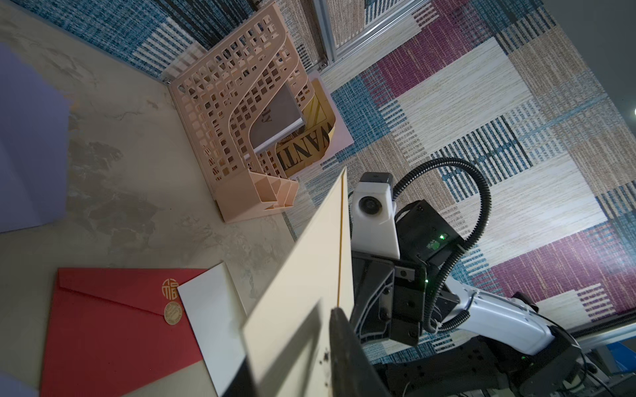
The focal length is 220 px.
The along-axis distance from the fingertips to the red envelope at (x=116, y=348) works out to 6.2 cm.
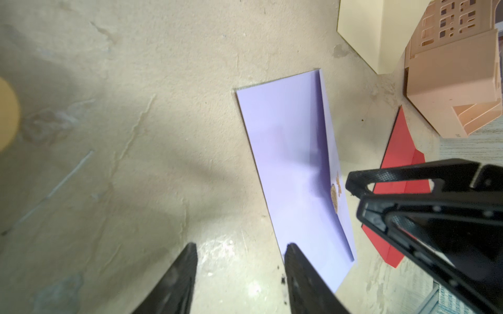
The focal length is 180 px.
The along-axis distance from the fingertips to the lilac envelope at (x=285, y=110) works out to 8.7 cm.
